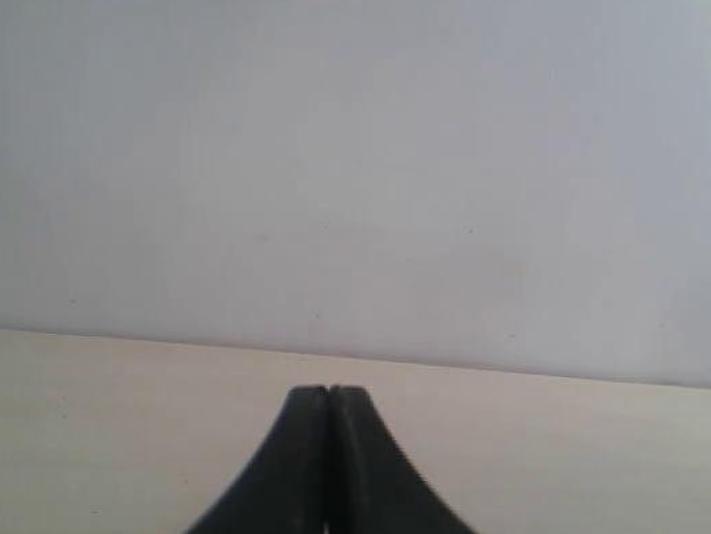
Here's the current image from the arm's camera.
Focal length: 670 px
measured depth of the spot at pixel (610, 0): 66.7 centimeters
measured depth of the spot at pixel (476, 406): 70.5 centimeters
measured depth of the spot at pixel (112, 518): 43.2 centimeters
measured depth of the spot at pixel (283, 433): 9.6 centimeters
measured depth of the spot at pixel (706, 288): 84.4 centimeters
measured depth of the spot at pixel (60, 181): 60.4 centimeters
